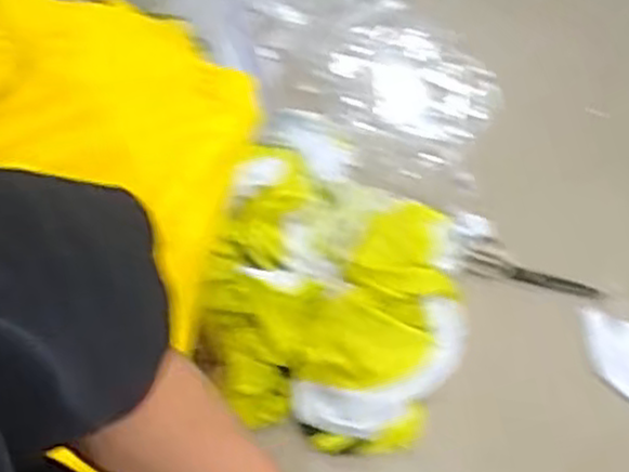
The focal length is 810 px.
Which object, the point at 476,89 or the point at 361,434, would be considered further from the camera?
the point at 476,89

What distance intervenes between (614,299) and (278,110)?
2.763 ft

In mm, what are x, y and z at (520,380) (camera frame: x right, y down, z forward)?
(429, 300, 1671)

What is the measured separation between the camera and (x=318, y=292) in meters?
1.56

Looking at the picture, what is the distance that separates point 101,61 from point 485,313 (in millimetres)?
1016

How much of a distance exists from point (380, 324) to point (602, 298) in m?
0.50

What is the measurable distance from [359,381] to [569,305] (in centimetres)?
49.0

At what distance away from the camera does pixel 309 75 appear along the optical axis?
194.5 cm

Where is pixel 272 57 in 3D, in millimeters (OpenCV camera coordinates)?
(-105, -455, 2063)

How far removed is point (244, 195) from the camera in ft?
5.08

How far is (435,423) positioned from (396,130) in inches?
26.04

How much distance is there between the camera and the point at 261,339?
1.50 m

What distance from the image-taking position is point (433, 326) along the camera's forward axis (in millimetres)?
1552

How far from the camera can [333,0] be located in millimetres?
2003

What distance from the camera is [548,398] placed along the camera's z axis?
165.6 centimetres

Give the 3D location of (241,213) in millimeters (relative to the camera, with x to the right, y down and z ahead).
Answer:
(-133, -42, 1536)

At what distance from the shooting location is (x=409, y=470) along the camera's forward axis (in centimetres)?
171.0

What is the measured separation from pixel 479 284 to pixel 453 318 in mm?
151

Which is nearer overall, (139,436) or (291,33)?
(139,436)

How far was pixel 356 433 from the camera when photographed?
4.822 ft

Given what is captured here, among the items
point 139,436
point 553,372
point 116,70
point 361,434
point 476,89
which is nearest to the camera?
point 139,436

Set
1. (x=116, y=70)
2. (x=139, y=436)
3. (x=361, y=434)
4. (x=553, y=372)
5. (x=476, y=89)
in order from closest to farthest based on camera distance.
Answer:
(x=139, y=436), (x=116, y=70), (x=361, y=434), (x=553, y=372), (x=476, y=89)

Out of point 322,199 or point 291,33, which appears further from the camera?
point 291,33
